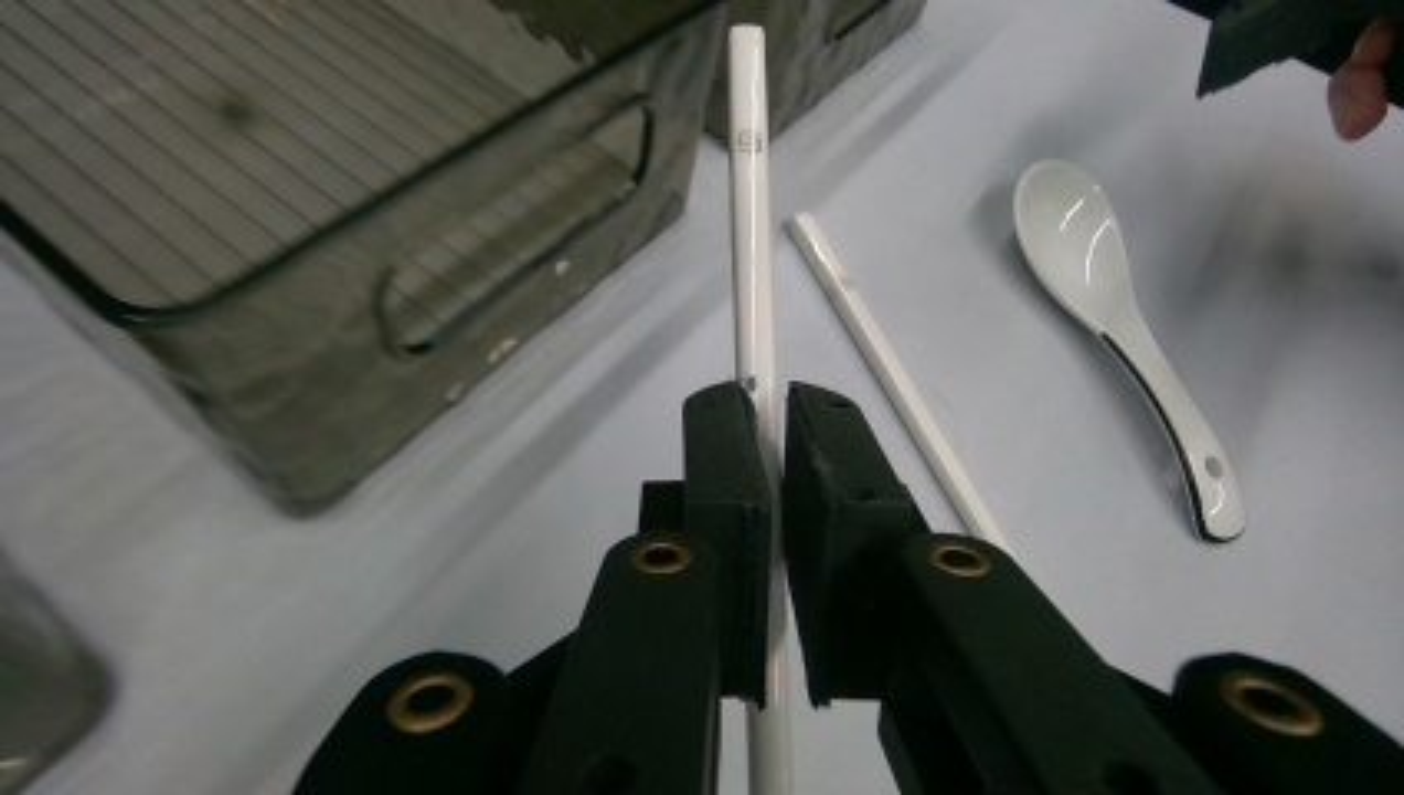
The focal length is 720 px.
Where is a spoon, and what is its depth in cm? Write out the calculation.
Position in the image: (1064, 220)
Endpoints: (1036, 168), (1222, 538)
Apparent size = √((1222 − 1036)² + (538 − 168)²) = 414 px
Actual size ≈ 13.3 cm
Distance = focal length × actual size ÷ apparent size = 720 × 13.3 ÷ 414 = 23.1 cm
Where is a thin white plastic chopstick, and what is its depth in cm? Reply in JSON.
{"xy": [806, 236], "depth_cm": 24.0}
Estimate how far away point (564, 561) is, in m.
0.17
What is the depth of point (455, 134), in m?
0.24
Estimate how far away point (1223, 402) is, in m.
0.24
